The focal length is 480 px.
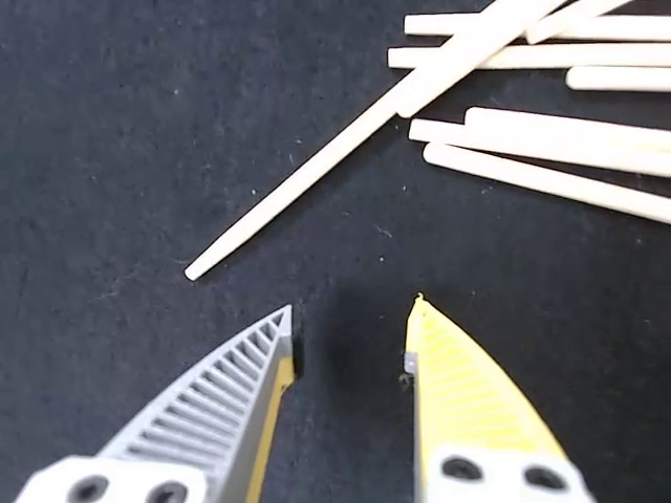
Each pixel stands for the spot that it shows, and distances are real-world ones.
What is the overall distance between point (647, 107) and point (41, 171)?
0.571 feet

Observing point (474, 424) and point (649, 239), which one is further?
point (649, 239)

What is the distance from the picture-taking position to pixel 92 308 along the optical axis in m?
0.14

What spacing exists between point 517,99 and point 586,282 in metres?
0.05

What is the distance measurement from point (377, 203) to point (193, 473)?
8.4 centimetres

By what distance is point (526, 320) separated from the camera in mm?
126

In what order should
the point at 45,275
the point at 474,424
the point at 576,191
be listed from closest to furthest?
the point at 474,424 → the point at 576,191 → the point at 45,275

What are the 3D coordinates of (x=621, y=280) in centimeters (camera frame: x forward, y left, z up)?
(12.3, -7.6, -0.9)

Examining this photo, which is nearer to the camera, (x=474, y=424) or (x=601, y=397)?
(x=474, y=424)

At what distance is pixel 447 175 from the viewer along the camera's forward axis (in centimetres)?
13.1

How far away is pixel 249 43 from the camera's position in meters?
0.14

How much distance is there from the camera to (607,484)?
0.12m

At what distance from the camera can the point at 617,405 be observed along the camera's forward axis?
0.12 m

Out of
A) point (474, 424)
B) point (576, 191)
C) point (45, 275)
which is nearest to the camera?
point (474, 424)

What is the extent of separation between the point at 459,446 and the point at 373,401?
5.6cm

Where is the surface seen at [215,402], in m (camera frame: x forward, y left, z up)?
(0.092, 0.021, -0.030)

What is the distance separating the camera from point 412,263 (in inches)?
5.15

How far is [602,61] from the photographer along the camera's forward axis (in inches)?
4.79

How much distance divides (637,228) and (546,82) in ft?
0.15

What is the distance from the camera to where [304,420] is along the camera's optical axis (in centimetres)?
13.3

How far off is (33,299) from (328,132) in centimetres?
10.3

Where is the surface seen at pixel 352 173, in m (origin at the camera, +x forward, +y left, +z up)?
(0.135, -0.008, 0.020)

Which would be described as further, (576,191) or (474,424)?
(576,191)
